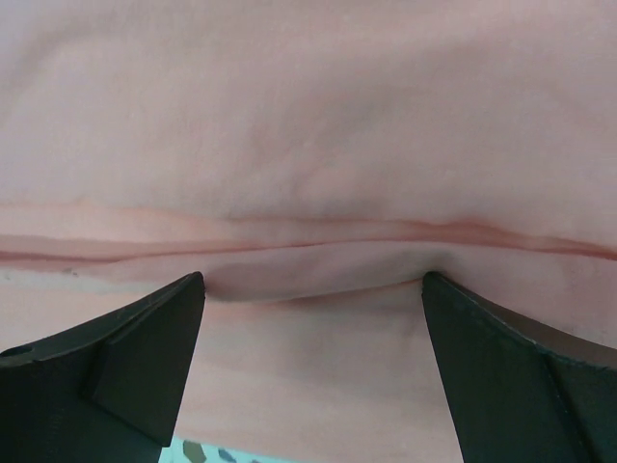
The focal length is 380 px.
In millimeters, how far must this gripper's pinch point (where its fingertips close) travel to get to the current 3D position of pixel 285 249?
18

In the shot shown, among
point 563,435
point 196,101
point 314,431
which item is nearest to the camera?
point 563,435

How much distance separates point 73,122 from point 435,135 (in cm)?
15.7

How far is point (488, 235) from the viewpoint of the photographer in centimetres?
14.3

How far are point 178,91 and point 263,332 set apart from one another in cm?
11.0

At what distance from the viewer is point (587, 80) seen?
121 mm

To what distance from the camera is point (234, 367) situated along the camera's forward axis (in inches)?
7.24

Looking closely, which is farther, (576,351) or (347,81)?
(347,81)

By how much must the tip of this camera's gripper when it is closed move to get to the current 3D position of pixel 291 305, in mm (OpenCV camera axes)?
(-9, 12, 16)

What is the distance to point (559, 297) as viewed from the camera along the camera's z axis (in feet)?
0.448

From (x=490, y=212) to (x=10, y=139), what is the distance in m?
0.219

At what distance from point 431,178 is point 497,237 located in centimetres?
3.4

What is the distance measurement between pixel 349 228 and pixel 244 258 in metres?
0.046

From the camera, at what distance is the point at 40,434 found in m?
0.064

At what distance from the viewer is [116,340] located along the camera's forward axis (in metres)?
0.085

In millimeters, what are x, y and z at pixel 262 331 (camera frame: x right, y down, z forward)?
(-24, 43, 173)

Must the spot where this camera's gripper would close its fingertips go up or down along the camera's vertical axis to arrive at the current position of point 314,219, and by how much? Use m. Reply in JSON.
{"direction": "up", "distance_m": 0.025}

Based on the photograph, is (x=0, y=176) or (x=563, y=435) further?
(x=0, y=176)

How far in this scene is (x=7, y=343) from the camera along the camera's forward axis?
8.79 inches

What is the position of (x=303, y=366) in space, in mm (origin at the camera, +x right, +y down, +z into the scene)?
(-6, 59, 174)

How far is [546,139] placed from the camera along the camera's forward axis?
129mm

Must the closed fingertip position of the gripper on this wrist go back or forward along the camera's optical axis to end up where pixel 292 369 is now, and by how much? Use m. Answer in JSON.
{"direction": "forward", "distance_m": 0.027}

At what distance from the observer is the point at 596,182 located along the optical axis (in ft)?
0.421

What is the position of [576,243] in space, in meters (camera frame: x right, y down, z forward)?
(0.093, 0.002, 0.134)

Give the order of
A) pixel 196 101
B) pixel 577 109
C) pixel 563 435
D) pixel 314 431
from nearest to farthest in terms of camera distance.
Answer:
pixel 563 435 → pixel 577 109 → pixel 196 101 → pixel 314 431

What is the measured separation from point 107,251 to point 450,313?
6.21 inches

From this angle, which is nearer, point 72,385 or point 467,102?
point 72,385
